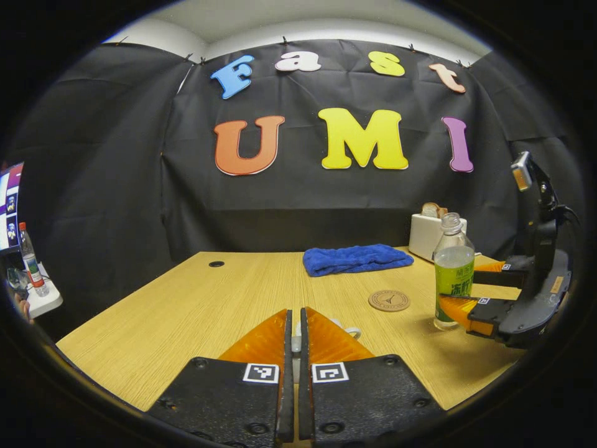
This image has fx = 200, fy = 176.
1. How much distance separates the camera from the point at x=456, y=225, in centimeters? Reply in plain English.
The point at x=456, y=225 appears at a camera distance of 18.9 cm.
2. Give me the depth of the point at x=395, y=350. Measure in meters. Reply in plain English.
The camera is separated from the point at x=395, y=350 by 0.202 m.
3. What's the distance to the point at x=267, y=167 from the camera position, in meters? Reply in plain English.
The distance from the camera to the point at x=267, y=167 is 0.716 m.
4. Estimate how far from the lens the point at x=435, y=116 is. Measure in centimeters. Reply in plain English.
Seen from the camera, the point at x=435, y=116 lies at a depth of 57.3 cm.
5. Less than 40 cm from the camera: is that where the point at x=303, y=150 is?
no
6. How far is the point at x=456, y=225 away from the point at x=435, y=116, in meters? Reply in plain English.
Measured in 3D, the distance from the point at x=456, y=225 to the point at x=435, y=116 is 0.758 m.
